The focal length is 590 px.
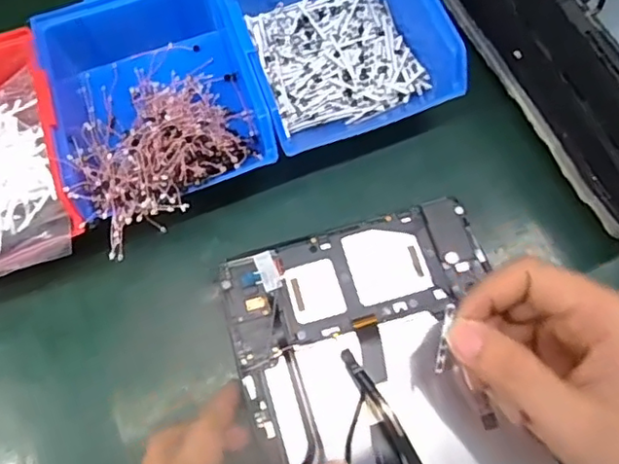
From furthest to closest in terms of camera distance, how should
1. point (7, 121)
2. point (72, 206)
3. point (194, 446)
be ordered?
point (7, 121)
point (72, 206)
point (194, 446)

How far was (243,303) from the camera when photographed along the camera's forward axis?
34.3 cm

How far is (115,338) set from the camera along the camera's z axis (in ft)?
1.239

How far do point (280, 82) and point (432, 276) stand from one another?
16.5 cm

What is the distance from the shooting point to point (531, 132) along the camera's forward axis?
39.8 centimetres

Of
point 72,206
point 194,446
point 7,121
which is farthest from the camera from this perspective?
point 7,121

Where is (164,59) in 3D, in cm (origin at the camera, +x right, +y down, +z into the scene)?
(-10.4, -12.3, 40.8)

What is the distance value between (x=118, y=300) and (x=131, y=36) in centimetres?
18.1

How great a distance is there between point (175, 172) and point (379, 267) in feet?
0.437

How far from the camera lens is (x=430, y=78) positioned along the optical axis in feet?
1.290

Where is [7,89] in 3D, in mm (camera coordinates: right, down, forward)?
(-203, -95, 378)

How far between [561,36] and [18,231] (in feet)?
1.102

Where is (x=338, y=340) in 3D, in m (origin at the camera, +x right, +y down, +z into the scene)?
(0.016, 0.060, 0.340)

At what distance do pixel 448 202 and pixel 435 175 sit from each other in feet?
0.158

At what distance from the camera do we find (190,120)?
371 mm

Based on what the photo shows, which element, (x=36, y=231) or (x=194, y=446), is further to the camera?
(x=36, y=231)

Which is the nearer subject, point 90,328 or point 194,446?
point 194,446

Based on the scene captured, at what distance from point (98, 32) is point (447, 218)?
25.7 centimetres

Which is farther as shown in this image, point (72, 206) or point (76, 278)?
point (76, 278)

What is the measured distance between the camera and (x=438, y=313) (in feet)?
1.135

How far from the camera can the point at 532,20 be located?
0.357 meters

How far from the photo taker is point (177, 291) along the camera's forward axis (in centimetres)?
39.4

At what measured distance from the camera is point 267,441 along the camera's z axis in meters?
0.325
